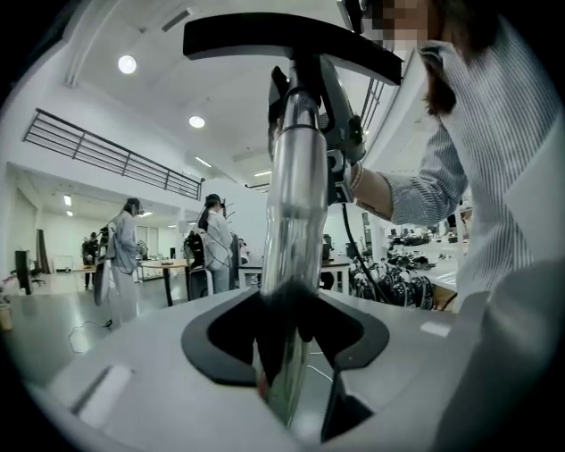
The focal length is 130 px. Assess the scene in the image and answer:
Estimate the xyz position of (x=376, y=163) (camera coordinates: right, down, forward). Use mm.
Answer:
(1941, -1278, 2290)

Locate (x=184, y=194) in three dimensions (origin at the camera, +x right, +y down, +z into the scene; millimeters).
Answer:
(-3847, -1225, 4506)

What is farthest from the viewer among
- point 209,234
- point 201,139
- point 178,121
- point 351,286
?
point 201,139

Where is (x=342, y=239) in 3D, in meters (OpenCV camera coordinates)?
(3.001, 0.705, 6.399)

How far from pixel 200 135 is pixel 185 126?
2.536 feet

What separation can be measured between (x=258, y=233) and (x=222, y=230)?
9.338 ft

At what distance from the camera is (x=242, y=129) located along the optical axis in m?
4.819

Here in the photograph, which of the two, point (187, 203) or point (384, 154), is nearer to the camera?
point (384, 154)

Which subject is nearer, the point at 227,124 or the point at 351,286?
the point at 351,286

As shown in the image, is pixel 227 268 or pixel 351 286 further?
pixel 351 286

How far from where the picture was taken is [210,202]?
4.860ft

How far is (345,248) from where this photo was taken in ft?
20.522

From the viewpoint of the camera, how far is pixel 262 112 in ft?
13.520

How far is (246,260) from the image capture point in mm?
4000

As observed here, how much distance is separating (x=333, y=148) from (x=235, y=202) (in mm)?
4752

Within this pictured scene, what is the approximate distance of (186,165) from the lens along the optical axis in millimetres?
5310

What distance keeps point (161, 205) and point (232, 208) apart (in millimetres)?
2499

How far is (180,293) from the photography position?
89.87 inches

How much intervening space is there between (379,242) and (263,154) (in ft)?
22.580

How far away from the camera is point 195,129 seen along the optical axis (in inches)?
161.08

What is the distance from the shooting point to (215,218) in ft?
4.621

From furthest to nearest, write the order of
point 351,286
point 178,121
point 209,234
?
1. point 178,121
2. point 351,286
3. point 209,234

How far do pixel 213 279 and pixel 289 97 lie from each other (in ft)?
5.341
